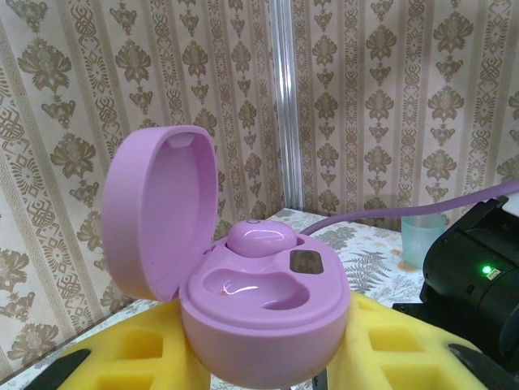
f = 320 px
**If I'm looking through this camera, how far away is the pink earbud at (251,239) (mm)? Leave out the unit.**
93

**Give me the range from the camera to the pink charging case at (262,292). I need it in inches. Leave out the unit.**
3.1

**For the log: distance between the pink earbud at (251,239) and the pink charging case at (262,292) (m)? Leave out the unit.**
0.018

